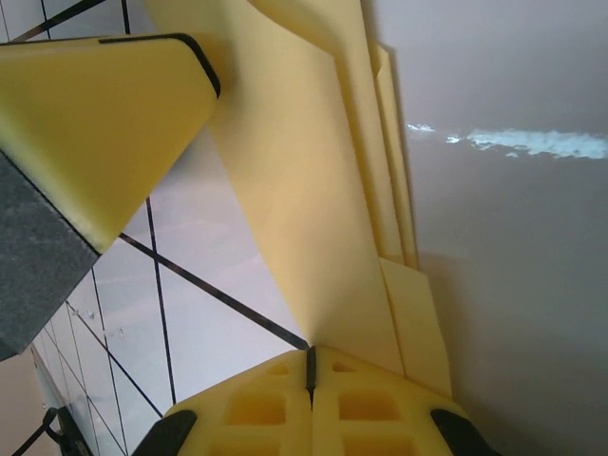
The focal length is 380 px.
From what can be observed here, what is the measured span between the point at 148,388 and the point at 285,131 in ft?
0.614

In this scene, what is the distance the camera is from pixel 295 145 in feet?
0.271

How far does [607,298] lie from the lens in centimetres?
5.1

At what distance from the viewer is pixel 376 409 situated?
2.80 inches

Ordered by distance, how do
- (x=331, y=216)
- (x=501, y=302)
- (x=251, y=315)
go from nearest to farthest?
(x=501, y=302), (x=331, y=216), (x=251, y=315)

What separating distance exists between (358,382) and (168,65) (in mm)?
70

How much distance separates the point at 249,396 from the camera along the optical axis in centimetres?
7.0

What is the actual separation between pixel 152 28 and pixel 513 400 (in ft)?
0.451

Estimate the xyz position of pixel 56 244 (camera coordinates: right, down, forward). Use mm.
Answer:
(-44, 2, 66)

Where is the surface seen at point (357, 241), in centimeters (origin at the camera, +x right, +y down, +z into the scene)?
(1.1, 0.2, 7.8)

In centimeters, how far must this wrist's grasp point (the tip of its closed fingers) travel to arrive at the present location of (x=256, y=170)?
5.2

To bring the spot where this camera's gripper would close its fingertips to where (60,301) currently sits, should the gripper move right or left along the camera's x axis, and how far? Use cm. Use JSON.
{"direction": "left", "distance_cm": 4.9}

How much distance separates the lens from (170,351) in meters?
0.172

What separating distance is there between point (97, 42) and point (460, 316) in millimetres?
85

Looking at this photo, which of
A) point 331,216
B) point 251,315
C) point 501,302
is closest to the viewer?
point 501,302

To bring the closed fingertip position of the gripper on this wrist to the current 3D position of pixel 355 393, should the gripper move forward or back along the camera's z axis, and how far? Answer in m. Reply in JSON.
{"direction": "back", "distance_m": 0.023}

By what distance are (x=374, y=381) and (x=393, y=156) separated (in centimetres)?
4.3

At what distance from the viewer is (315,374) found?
75 millimetres

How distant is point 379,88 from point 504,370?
0.053m

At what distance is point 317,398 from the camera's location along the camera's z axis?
0.217ft

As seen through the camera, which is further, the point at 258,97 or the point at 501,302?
the point at 258,97

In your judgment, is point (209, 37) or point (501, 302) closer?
point (501, 302)

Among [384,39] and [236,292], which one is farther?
[236,292]

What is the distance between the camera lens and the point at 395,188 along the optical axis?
0.229 feet

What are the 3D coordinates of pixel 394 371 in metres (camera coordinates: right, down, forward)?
(0.019, 0.030, 0.080)

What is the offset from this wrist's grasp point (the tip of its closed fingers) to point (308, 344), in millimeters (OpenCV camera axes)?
(-1, -5, 6)

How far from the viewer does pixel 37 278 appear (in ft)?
0.226
